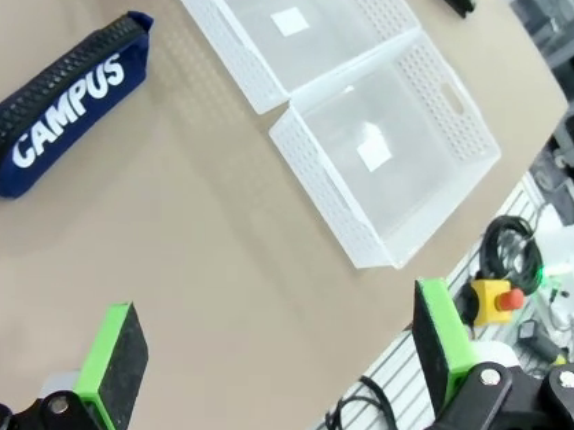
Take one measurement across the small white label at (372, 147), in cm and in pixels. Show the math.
Actual span ≈ 4.5 cm
Opposite edges: (364, 133), (382, 162)
Span in pixels = √((382 - 364)² + (162 - 133)²) = 34 px
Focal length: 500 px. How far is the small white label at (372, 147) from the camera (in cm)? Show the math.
Depth = focal length × actual span / span in pixels = 500 × 4.5 / 34 = 66.2 cm
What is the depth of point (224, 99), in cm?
56.6
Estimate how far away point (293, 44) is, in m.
0.636
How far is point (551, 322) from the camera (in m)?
0.824
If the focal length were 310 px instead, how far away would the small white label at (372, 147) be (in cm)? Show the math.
Depth = focal length × actual span / span in pixels = 310 × 4.5 / 34 = 41.0 cm
